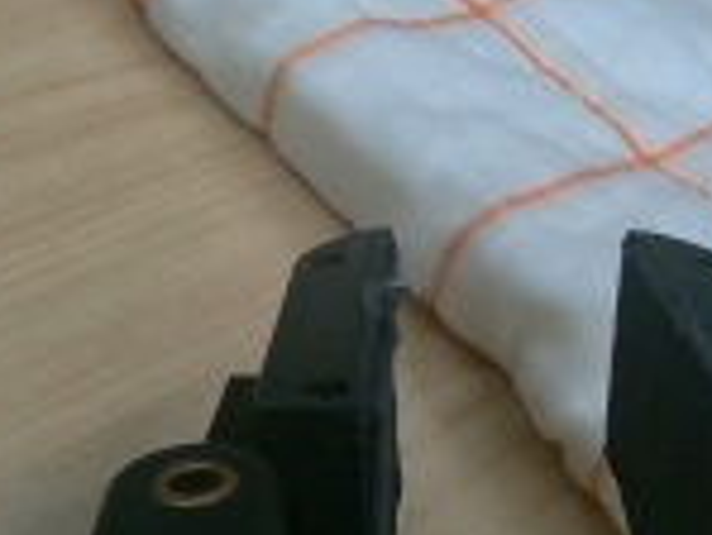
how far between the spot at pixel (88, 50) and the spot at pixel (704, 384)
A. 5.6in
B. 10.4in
A. 5.6in
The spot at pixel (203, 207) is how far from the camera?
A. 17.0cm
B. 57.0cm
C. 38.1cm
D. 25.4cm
A. 17.0cm
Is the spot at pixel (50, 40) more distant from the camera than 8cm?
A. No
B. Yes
B. Yes
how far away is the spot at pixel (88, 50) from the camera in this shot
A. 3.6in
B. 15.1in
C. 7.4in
C. 7.4in
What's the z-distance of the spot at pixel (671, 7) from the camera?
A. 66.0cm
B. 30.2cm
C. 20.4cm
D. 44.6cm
C. 20.4cm
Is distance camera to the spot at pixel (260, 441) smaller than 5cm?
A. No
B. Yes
A. No
